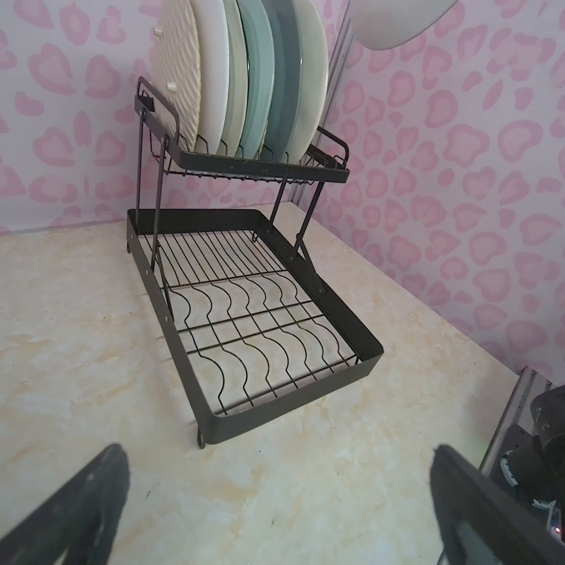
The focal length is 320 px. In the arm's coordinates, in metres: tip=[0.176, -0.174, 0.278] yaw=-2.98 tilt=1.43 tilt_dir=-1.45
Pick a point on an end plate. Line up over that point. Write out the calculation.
End plate: at (178, 74)
Going straight down, the gripper lands: below the picture
Offset right in the picture: about -0.115 m
Offset up in the picture: about 0.340 m
Picture right, in the arm's axes = (cos(yaw), sin(yaw)) = (cos(-2.98), sin(-2.98)) = (-0.987, -0.161)
Picture up, in the arm's axes = (-sin(yaw), cos(yaw)) = (0.161, -0.987)
Move = offset right * picture right + offset up * picture up = -0.115 * (-0.987, -0.161) + 0.340 * (0.161, -0.987) = (0.168, -0.317) m
New position = tip + move = (0.176, -0.174) + (0.168, -0.317) = (0.344, -0.491) m
Distance to move = sqrt(0.168^2 + (-0.317)^2) = 0.359 m
Lined up before moving (within 0.02 m)? 0.359 >= 0.02, so no
